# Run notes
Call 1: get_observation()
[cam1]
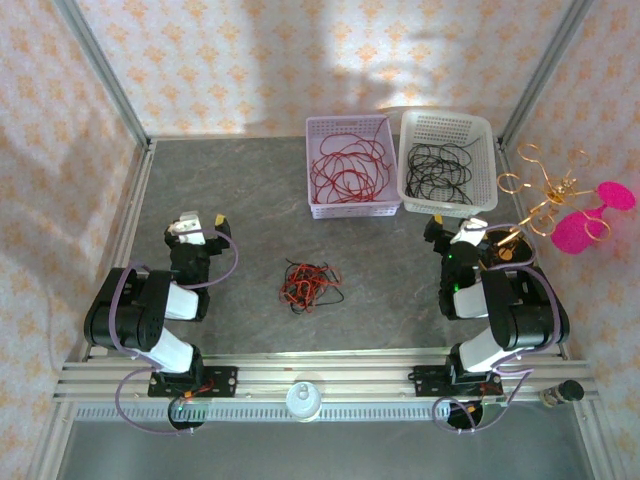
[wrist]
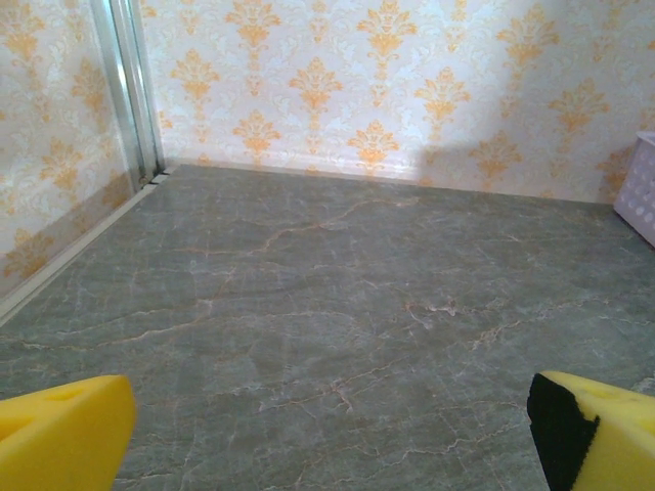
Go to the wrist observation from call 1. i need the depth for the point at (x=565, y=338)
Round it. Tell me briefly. The point at (x=565, y=338) sits about 27 cm away.
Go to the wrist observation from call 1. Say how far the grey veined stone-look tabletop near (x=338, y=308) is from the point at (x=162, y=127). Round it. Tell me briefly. My estimate is 37 cm.
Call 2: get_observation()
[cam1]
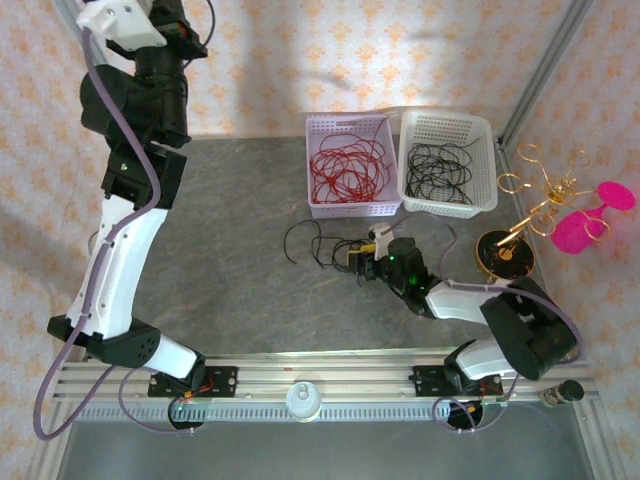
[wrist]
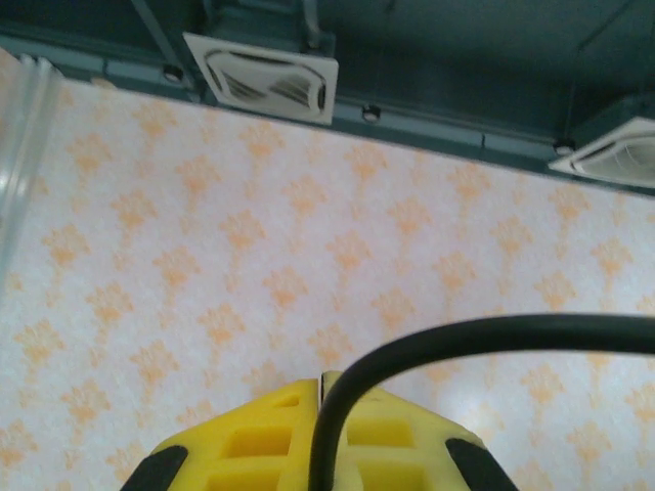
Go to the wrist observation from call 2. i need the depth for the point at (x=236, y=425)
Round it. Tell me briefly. Its depth is about 7 cm.
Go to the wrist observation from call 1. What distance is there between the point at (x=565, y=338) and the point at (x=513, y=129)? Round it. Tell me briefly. They're about 26 cm apart.
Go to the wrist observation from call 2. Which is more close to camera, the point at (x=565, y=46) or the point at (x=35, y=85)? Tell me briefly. the point at (x=35, y=85)
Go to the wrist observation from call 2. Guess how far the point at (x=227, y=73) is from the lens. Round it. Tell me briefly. 261 cm from the camera.
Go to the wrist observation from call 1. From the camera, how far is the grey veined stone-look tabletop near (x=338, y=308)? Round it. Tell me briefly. Somewhere near 29 cm.
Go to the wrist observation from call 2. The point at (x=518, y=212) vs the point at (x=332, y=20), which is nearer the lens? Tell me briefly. The closer one is the point at (x=518, y=212).
